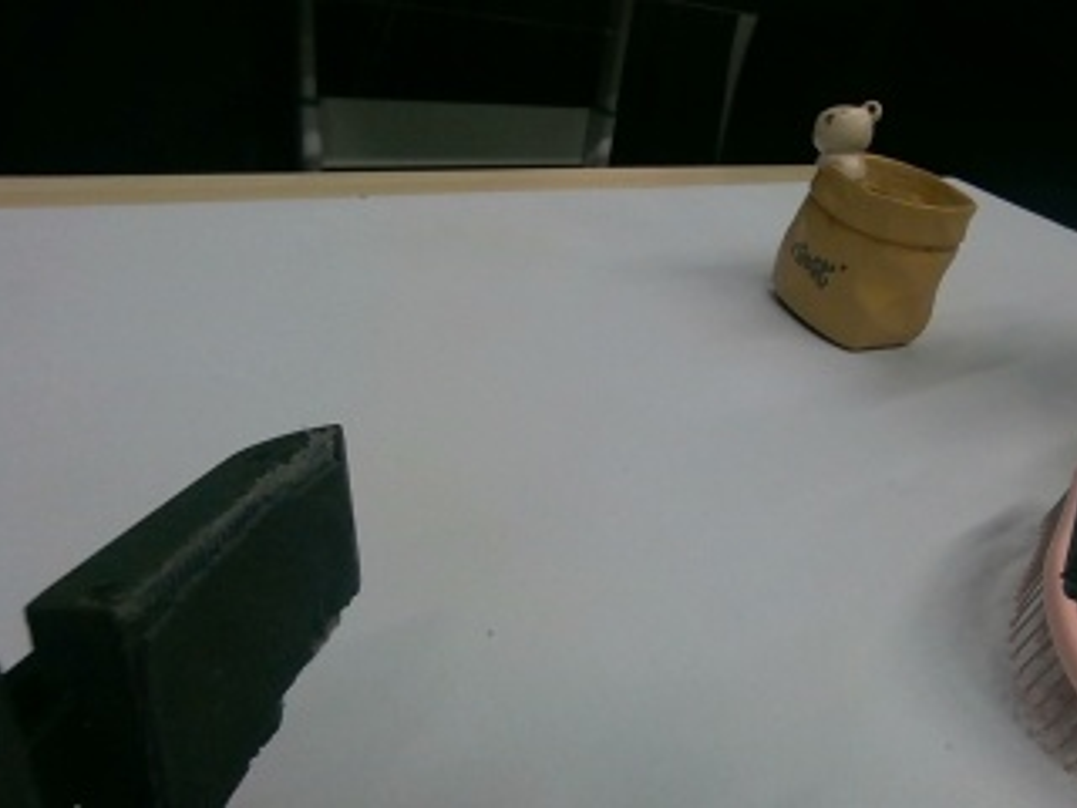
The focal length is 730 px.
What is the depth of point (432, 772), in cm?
15.5
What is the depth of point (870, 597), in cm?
22.6
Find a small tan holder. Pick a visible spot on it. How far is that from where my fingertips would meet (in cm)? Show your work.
Where the fingertips would meet: at (708, 452), depth ~ 11.4 cm
Small tan holder: at (876, 230), depth ~ 33.0 cm
Ahead = object depth - fingertip depth = 33.0 - 11.4 = 21.6 cm
Right of the fingertips ~ 9.5 cm
Down from the fingertips ~ -8.6 cm
Distance = sqrt(ahead**2 + right**2 + down**2) = sqrt(21.6**2 + 9.5**2 + (-8.6)**2) = 25.1 cm
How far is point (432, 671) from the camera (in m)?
0.17
